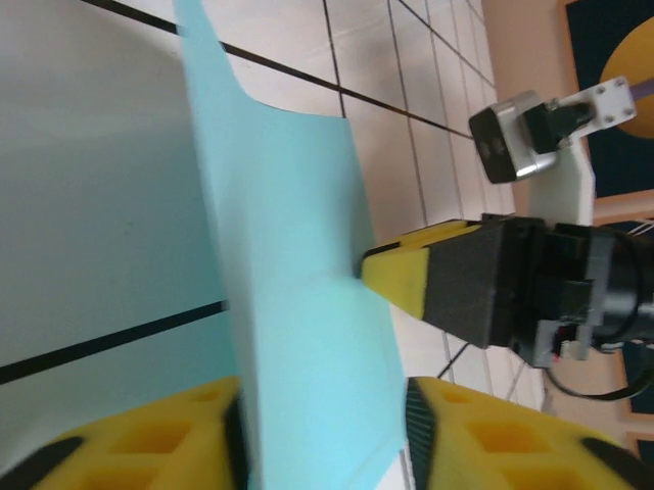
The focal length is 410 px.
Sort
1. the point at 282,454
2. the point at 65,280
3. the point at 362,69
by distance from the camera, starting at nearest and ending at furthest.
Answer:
1. the point at 65,280
2. the point at 282,454
3. the point at 362,69

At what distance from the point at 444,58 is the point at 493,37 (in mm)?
358

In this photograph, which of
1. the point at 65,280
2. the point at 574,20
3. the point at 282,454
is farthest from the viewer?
the point at 574,20

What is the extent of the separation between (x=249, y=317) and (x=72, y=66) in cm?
9.8

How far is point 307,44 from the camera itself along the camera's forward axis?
0.211 m

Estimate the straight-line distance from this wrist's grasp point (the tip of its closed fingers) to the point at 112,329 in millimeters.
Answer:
65

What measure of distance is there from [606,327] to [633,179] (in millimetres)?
548

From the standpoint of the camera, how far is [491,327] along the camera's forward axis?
0.632ft

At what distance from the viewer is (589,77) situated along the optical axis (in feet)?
2.052

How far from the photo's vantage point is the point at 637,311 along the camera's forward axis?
0.638ft

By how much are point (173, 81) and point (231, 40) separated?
0.133 feet

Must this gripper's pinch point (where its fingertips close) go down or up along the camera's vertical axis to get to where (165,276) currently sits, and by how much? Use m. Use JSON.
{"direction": "up", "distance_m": 0.025}

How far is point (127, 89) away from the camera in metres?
0.125

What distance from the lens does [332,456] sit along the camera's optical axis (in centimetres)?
18.5

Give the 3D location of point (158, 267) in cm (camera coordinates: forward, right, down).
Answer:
(12.6, -5.2, 0.6)

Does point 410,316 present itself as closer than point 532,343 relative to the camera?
No

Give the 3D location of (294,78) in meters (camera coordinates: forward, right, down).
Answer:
(0.198, -0.015, -0.083)

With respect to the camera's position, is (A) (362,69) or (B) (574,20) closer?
(A) (362,69)

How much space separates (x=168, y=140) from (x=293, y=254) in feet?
0.233

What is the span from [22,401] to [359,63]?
0.794 feet

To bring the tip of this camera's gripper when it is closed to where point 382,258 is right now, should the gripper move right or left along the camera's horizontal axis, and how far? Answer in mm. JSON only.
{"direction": "right", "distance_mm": 28}

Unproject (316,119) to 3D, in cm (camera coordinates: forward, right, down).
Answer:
(20.8, -0.5, -6.6)

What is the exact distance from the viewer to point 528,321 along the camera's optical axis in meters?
0.189

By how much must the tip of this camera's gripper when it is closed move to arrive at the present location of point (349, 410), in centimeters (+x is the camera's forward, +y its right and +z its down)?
(10.8, 1.1, 4.8)

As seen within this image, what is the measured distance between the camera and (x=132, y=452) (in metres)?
0.062

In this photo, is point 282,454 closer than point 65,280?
No

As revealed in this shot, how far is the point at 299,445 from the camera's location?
0.551ft
